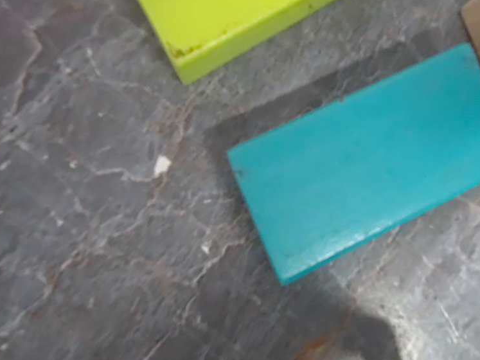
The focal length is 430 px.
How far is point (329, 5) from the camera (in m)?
0.110
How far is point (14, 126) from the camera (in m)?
0.096
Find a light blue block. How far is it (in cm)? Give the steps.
Location: (383, 154)
Endpoints: (345, 98), (402, 222)
Apparent size = √((402 − 345)² + (222 − 98)²) = 136 px
Actual size ≈ 2.8 cm
Distance from the camera = focal length × actual size / apparent size = 430 × 2.8 / 136 = 8.9 cm
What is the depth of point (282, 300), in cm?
10.3
